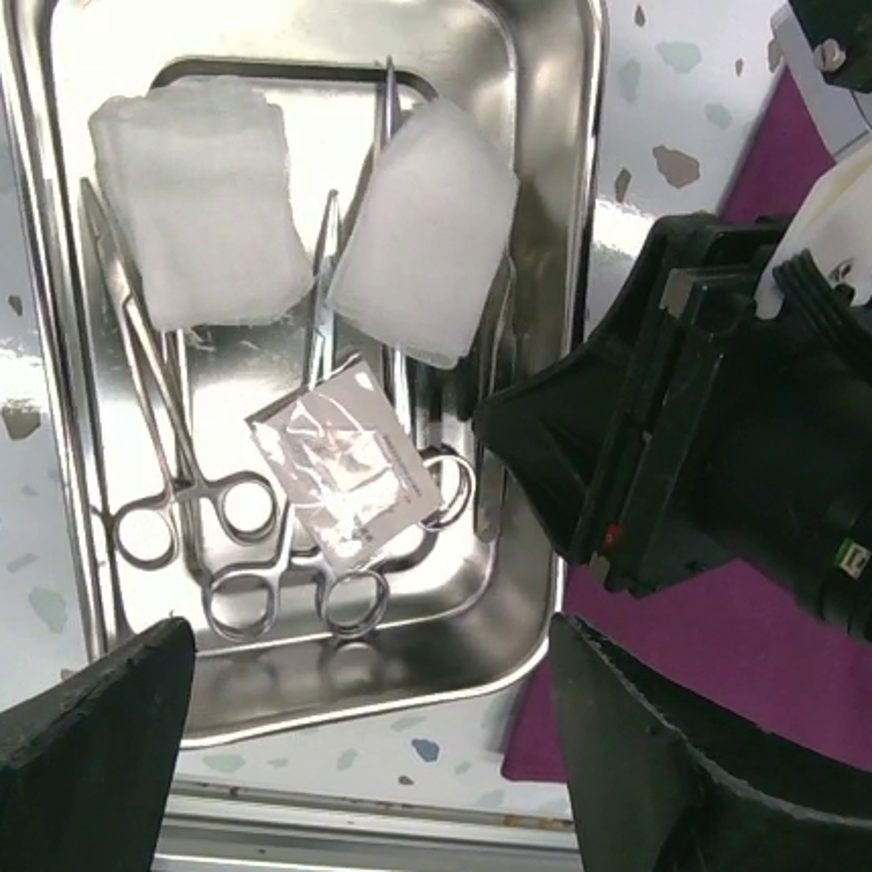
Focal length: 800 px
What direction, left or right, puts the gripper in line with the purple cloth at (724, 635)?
Pretty sure it's right.
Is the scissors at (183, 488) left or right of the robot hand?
The scissors at (183, 488)? left.
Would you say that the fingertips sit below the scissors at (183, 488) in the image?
Yes.
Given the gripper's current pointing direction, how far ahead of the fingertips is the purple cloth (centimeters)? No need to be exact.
11 centimeters forward.
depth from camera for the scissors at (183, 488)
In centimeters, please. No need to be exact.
28 centimeters from the camera.
